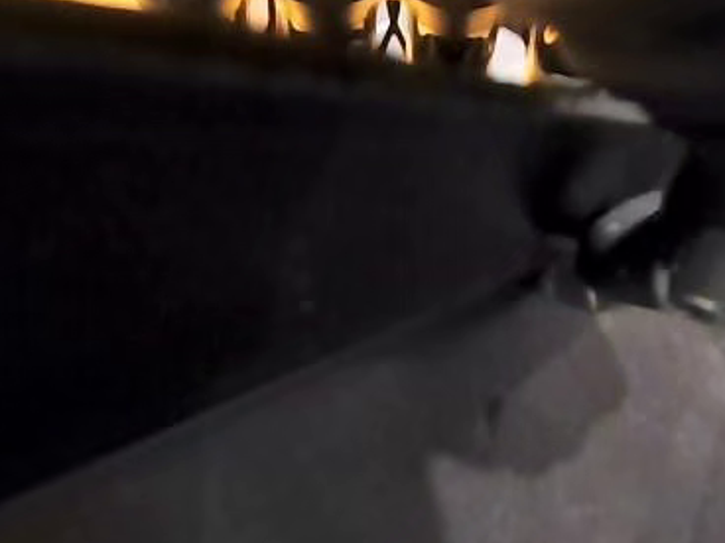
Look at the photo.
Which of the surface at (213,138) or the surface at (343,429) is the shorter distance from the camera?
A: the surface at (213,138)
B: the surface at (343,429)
A
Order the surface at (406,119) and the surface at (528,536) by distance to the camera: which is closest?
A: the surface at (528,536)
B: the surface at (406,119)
B
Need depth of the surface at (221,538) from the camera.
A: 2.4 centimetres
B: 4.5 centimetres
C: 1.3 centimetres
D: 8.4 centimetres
D
